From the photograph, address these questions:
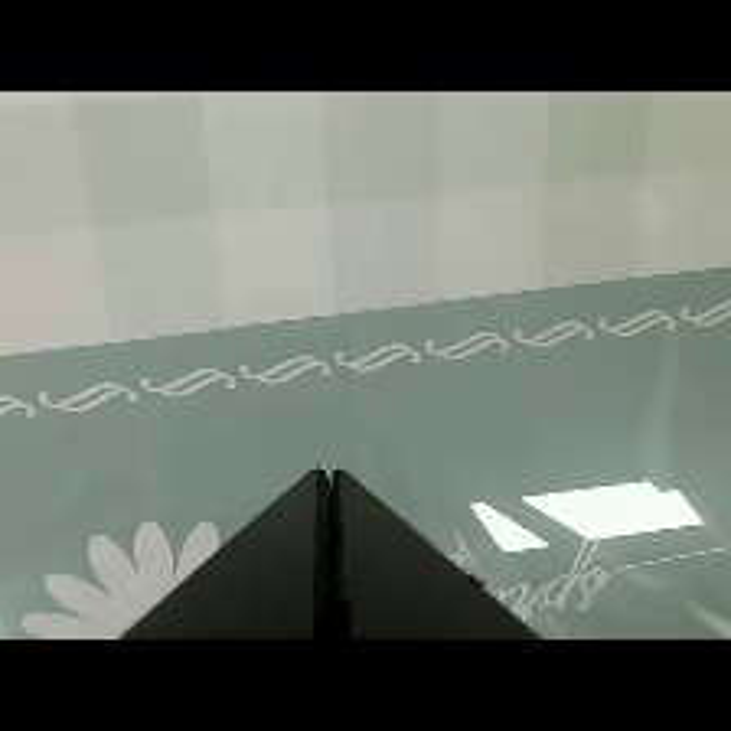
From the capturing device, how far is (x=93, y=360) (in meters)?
0.278

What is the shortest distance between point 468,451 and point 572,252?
89 millimetres

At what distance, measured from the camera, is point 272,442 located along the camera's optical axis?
0.303 meters

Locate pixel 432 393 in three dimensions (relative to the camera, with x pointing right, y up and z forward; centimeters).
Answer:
(3.6, -0.6, 30.9)

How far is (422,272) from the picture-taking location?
0.290m

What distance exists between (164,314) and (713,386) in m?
0.230

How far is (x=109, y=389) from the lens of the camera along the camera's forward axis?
282 millimetres

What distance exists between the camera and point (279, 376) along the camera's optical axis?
0.964ft

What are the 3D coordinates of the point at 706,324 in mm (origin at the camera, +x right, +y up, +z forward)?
(151, 22, 323)

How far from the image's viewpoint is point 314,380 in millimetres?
297

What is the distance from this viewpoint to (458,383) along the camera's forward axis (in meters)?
0.310

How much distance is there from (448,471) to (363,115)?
0.145 m

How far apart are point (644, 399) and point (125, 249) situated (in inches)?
8.56

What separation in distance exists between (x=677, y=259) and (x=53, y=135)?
0.234 meters

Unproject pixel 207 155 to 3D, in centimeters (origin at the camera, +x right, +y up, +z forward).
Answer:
(-4.4, 7.4, 25.9)

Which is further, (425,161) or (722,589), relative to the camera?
(722,589)

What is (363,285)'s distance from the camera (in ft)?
0.943

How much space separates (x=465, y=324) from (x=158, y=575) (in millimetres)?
157

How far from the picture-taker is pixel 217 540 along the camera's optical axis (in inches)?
12.29
